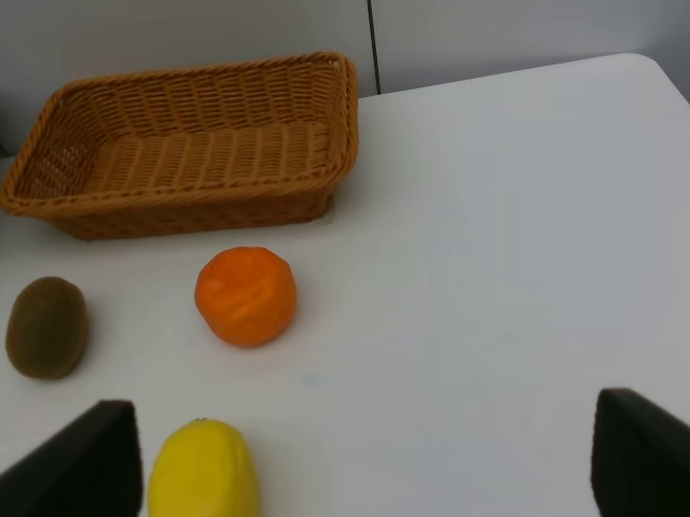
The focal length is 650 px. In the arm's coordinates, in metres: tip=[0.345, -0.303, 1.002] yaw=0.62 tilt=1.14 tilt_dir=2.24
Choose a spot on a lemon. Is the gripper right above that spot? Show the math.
Lemon: pixel (203, 472)
Going straight down, the gripper lands: below the picture
Error right in the picture ≈ -0.096 m
Error up in the picture ≈ 0.096 m
Picture right, in the arm's axes = (cos(yaw), sin(yaw)) = (cos(0.62), sin(0.62)) = (0.814, 0.581)
Picture up, in the arm's axes = (-sin(yaw), cos(yaw)) = (-0.581, 0.814)
Move = error right · picture right + error up · picture up = -0.096 · (0.814, 0.581) + 0.096 · (-0.581, 0.814) = (-0.134, 0.022) m
Target = tip + move = (0.345, -0.303) + (-0.134, 0.022) = (0.211, -0.281) m
Distance to move = √((-0.134)² + 0.022²) = 0.136 m
Lined up (within 0.02 m)? 0.136 ≥ 0.02, so no
